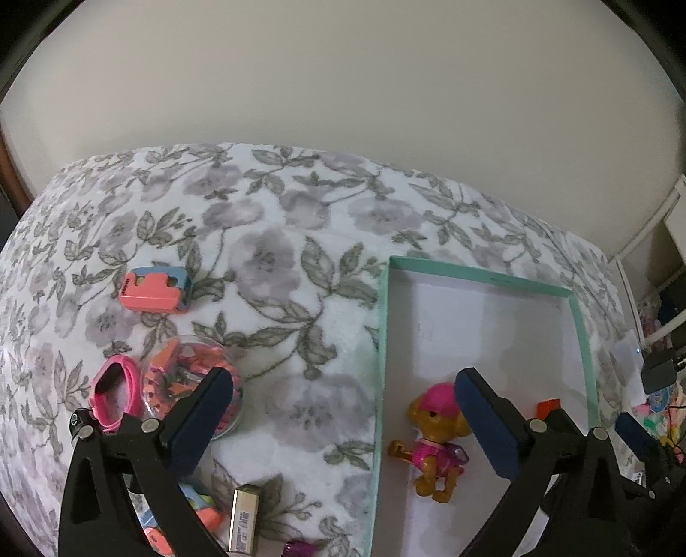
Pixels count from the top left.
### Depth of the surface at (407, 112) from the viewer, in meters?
0.269 meters

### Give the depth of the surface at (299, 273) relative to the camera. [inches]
8.7 inches

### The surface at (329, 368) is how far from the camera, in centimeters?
18.6 centimeters

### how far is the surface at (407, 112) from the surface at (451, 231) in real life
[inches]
6.6 inches

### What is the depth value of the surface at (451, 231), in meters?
0.267 meters

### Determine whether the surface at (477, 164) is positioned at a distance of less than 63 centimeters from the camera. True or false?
true

